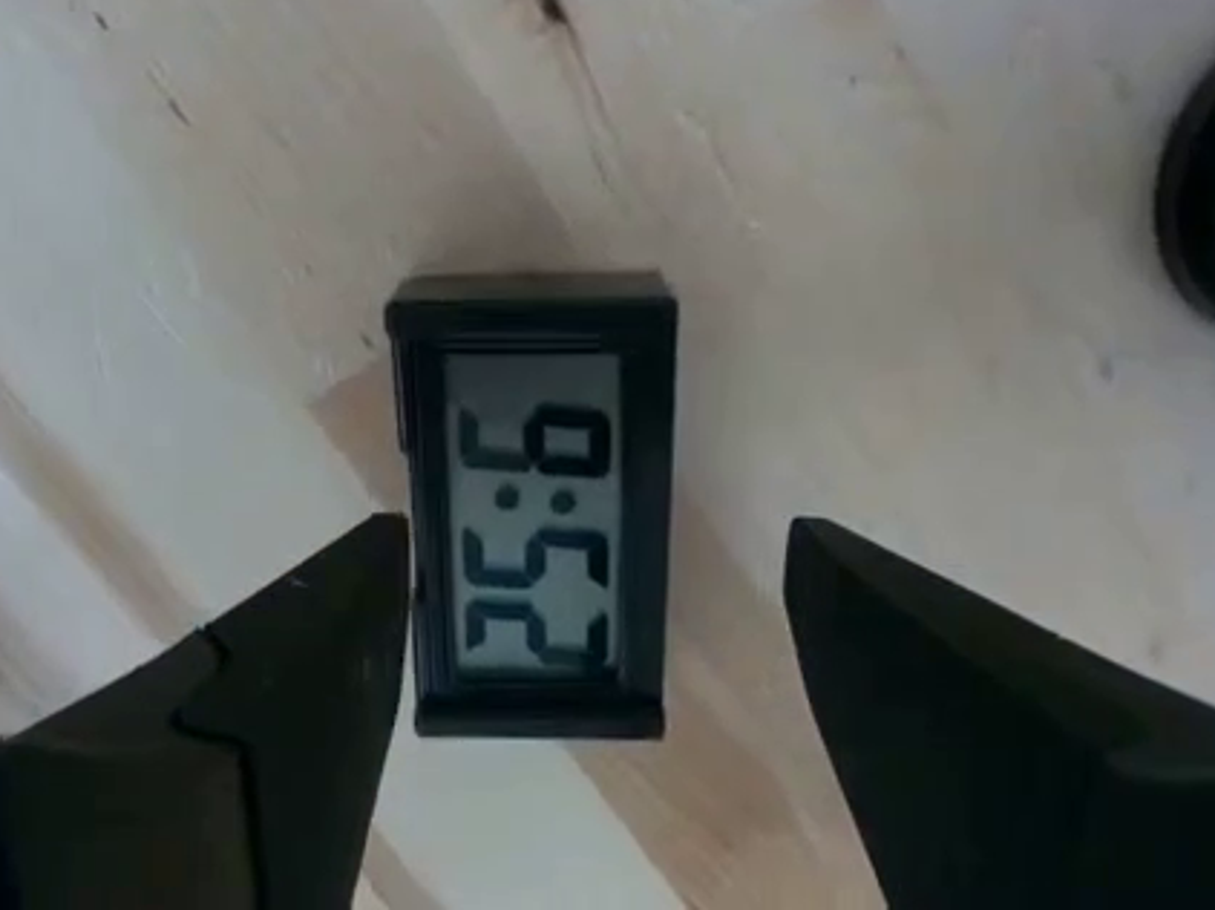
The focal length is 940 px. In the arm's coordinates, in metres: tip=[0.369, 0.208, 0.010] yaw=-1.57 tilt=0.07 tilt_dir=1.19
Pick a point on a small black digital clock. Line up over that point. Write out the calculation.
Small black digital clock: at (536, 508)
Spot straight below the gripper: (601, 530)
Offset right in the picture ≈ -0.008 m
Offset up in the picture ≈ 0.003 m
Picture right, in the arm's axes = (cos(yaw), sin(yaw)) = (cos(-1.57), sin(-1.57)) = (0.001, -1.000)
Picture up, in the arm's axes = (-sin(yaw), cos(yaw)) = (1.000, 0.001)
Move = offset right · picture right + offset up · picture up = -0.008 · (0.001, -1.000) + 0.003 · (1.000, 0.001) = (0.003, 0.008) m
New position = tip + move = (0.369, 0.208) + (0.003, 0.008) = (0.372, 0.216) m
Length of the move = √(0.003² + 0.008²) = 0.009 m
Lined up already (within 0.02 m)? 0.009 < 0.02, so yes
